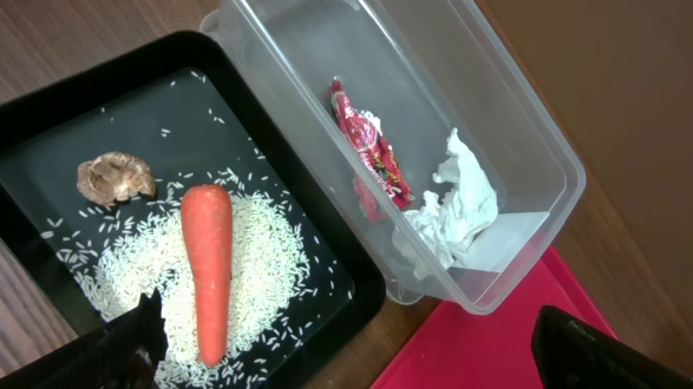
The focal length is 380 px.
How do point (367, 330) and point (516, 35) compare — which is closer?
point (367, 330)

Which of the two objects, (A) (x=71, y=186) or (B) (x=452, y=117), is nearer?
(A) (x=71, y=186)

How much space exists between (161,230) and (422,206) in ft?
0.78

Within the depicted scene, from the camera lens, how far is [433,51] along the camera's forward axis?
38.2 centimetres

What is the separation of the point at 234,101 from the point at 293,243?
13.0 cm

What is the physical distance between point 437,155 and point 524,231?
0.403 ft

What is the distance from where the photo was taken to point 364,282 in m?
0.33

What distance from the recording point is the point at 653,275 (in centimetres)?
52.2

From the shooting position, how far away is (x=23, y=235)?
0.25 metres

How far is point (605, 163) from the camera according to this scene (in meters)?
0.49

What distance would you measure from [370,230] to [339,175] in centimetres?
6.1

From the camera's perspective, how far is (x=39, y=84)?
0.28m

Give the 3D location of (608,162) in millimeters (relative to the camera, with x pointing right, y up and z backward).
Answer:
(341, 42, -490)

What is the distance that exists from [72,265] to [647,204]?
0.62 meters

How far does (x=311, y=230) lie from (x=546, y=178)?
0.23 m

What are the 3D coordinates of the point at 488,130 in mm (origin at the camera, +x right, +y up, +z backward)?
(144, 65, -386)

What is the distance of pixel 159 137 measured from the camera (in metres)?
0.31

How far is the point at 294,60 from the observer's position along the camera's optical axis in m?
0.37

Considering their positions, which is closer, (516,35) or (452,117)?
(452,117)

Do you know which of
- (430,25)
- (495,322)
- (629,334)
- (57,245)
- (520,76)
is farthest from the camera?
(629,334)

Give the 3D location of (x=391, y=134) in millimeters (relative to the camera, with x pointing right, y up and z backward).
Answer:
(46, 61, -391)

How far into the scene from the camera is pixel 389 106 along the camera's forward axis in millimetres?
397

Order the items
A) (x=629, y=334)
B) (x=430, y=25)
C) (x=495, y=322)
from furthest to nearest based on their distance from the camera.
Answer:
1. (x=629, y=334)
2. (x=495, y=322)
3. (x=430, y=25)
